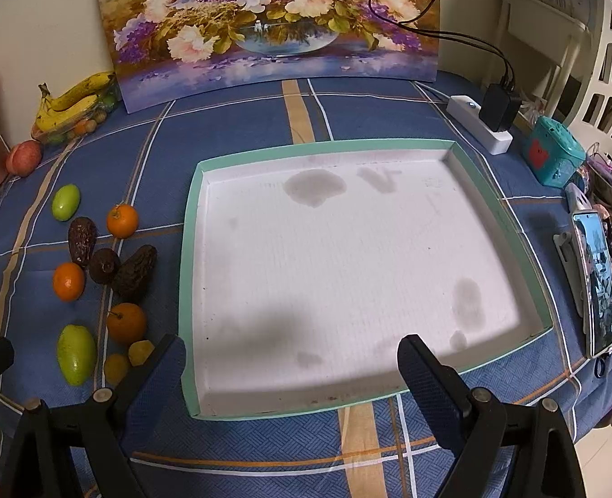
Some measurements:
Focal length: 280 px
**Question:** Need depth of the tray at x=189, y=239 from the camera. Answer in centimeters. Round it.
**Answer:** Roughly 21 centimetres.

**Question:** Need depth of point x=135, y=351 from the camera. Answer in centimeters. Round it.
**Answer:** Roughly 17 centimetres.

**Question:** Need depth of point x=76, y=322 from the camera. Answer in centimeters. Round it.
**Answer:** Roughly 19 centimetres.

